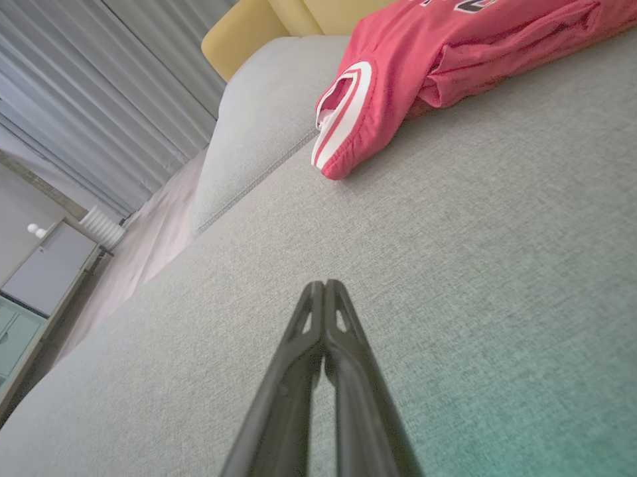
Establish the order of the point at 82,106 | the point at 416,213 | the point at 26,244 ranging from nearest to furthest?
the point at 416,213 → the point at 26,244 → the point at 82,106

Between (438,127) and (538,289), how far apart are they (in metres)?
0.14

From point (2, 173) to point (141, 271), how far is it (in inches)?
77.59

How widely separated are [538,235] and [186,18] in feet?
12.36

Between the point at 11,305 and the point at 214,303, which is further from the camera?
the point at 11,305

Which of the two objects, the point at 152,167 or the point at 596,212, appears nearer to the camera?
the point at 596,212

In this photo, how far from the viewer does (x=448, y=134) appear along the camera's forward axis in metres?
0.22

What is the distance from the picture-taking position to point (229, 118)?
1.05m

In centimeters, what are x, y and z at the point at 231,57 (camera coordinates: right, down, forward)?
(-64.8, -135.6, 253.8)

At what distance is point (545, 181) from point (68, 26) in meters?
3.98

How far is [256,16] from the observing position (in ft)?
7.81

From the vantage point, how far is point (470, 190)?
17.7 cm

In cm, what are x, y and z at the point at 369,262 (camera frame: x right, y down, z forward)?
(2.9, 1.4, 18.6)

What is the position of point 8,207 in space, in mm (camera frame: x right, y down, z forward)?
(-2533, -256, 2616)

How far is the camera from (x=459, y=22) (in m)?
0.20

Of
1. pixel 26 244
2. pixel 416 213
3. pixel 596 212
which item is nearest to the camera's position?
pixel 596 212

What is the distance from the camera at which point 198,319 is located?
257 millimetres

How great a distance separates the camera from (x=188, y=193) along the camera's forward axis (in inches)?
102.20

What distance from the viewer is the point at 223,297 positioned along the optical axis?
25.5cm

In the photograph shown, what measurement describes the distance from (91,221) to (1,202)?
25.47 inches

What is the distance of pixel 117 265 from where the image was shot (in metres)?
2.56

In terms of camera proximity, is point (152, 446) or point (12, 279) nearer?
point (152, 446)

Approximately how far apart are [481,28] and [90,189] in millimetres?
4285
